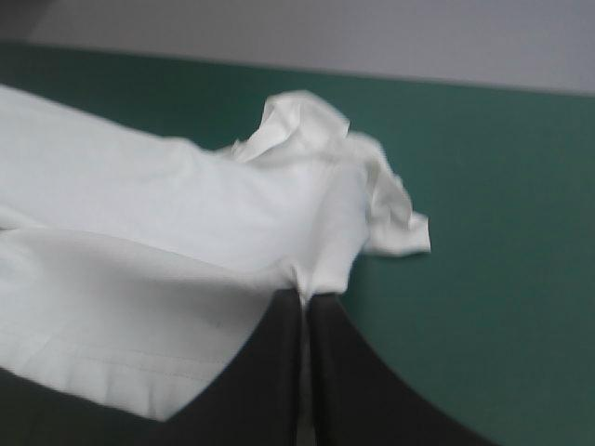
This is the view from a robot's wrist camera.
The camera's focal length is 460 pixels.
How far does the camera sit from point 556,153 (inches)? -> Approx. 24.0 in
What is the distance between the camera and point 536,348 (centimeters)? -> Approx. 48.7 cm
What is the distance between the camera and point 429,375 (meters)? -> Approx. 0.479 m
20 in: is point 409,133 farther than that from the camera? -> Yes
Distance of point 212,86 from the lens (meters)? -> Approx. 0.714 m
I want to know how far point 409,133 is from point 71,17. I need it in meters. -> Approx. 0.624 m
